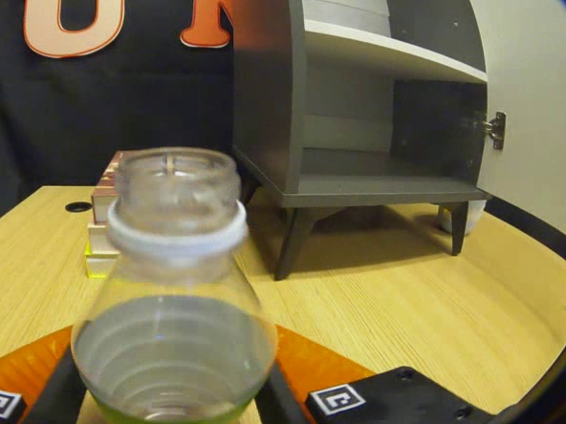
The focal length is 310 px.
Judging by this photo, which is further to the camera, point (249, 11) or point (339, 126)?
point (339, 126)

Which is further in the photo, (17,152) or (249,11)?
(17,152)

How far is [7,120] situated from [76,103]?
0.756 feet

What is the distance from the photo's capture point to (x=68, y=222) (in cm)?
47.9

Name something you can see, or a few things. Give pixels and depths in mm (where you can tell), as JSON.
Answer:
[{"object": "wooden table", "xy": [396, 317], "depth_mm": 374}, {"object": "small stacked coaster block", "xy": [102, 226]}, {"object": "clear bottle", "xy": [175, 345]}, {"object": "grey cabinet", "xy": [320, 78], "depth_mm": 557}]

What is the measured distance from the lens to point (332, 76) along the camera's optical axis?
56.2cm

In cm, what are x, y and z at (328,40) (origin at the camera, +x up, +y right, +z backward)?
(21.7, 7.3, -30.6)

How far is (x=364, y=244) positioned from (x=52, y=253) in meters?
0.540

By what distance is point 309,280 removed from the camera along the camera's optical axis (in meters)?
0.436

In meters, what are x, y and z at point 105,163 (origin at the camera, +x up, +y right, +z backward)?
(0.141, -0.452, -0.681)

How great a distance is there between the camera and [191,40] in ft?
2.018

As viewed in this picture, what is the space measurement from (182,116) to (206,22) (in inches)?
11.44

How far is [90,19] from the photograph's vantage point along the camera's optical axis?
50.0cm

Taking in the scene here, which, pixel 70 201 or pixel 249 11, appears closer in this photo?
pixel 249 11

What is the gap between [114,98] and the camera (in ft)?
2.020

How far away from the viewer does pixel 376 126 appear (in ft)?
2.106

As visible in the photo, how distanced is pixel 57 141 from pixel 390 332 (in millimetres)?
851

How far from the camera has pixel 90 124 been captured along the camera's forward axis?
0.622 m
